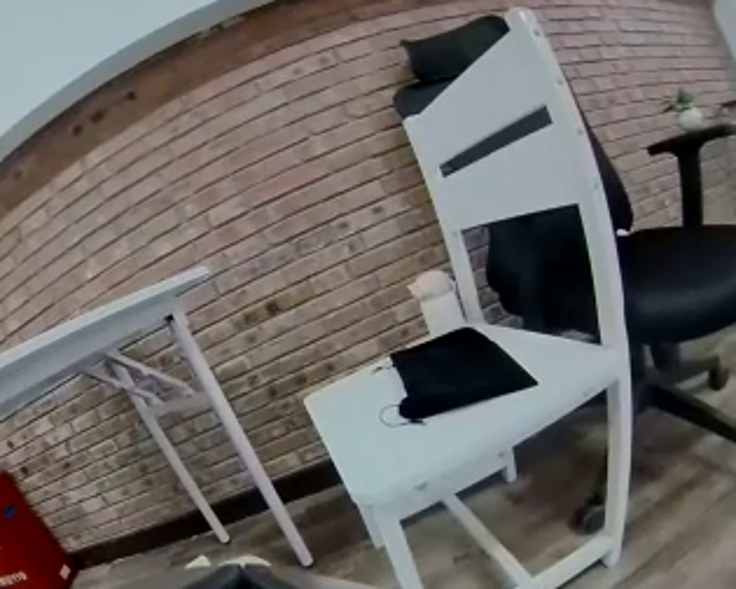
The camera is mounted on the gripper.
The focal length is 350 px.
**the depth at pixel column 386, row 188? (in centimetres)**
Roughly 104.5 centimetres.

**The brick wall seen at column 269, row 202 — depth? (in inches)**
Somewhere near 38.0 inches.

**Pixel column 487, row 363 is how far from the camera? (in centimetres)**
Roughly 50.3 centimetres.

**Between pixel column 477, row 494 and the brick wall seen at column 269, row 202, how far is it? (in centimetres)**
~92.6 centimetres

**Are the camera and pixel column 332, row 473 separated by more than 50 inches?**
no

